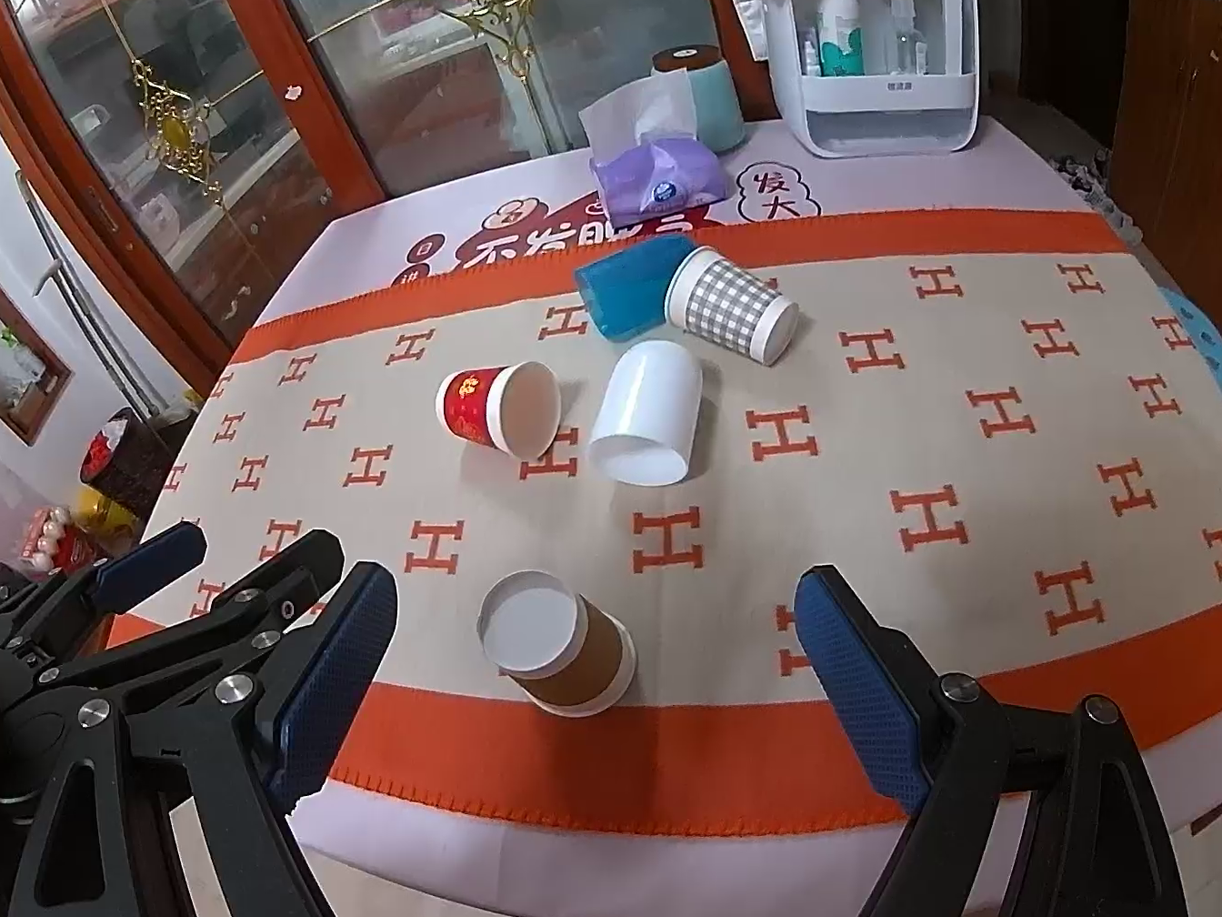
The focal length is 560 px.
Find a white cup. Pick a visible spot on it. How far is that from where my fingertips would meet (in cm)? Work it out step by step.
Where the fingertips would meet: pixel (599, 582), depth ≈ 12.9 cm
White cup: pixel (649, 413), depth ≈ 36.0 cm
Ahead = object depth − fingertip depth = 36.0 − 12.9 = 23.1 cm
Right of the fingertips ≈ 3.4 cm
Down from the fingertips ≈ -4.6 cm
Straight-line distance = √(ahead² + right² + down²) = √(23.1² + 3.4² + (-4.6)²) = 23.8 cm
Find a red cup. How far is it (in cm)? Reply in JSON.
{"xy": [504, 408], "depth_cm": 39.1}
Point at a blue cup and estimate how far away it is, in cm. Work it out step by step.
Pixel: (631, 290)
Opposite edges: (628, 246), (662, 324)
Span in pixels = √((662 − 628)² + (324 − 246)²) = 85 px
Physical span ≈ 7.3 cm
Distance = focal length × physical span ÷ span in pixels = 560 × 7.3 ÷ 85 = 48.1 cm
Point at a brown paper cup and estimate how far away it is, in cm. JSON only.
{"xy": [567, 654], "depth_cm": 25.2}
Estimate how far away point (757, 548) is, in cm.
34.2
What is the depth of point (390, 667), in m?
0.353
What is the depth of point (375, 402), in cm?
53.5
